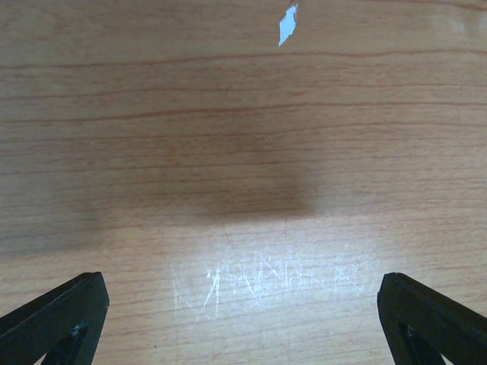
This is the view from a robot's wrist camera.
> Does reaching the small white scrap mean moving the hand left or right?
right
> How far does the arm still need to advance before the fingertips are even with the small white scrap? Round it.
That'd be 2 inches.
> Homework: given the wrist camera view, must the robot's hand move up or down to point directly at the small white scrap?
Up, in its own frame.
